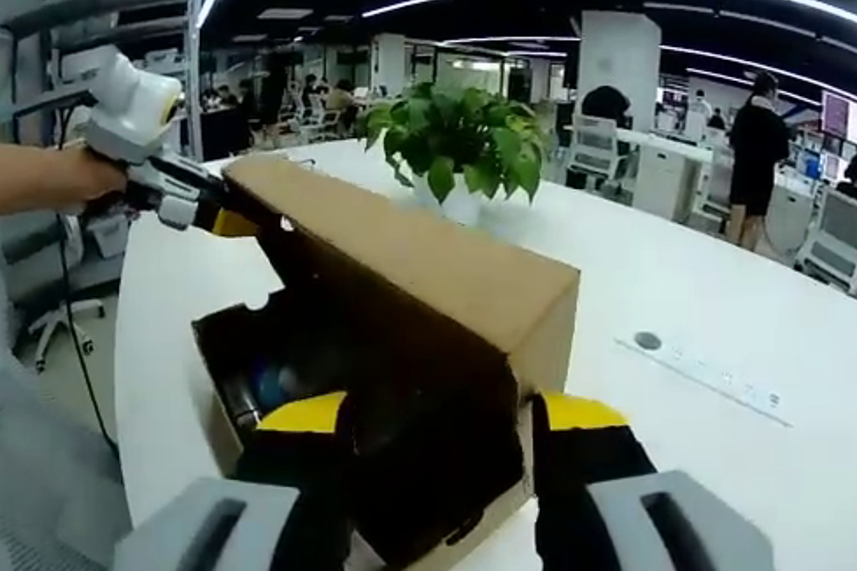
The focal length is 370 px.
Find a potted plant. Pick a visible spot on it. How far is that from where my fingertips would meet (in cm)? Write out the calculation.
Where the fingertips would meet: pixel (470, 386), depth ~ 12.8 cm
Potted plant: pixel (467, 146), depth ~ 63.3 cm
Forward = object depth - fingertip depth = 63.3 - 12.8 = 50.5 cm
Right of the fingertips ~ 3.7 cm
Down from the fingertips ~ -21.3 cm
Straight-line distance = sqrt(forward**2 + right**2 + down**2) = sqrt(50.5**2 + 3.7**2 + (-21.3)**2) = 54.9 cm
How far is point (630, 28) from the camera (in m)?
4.376
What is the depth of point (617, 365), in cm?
38.8
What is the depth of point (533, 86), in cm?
557.9
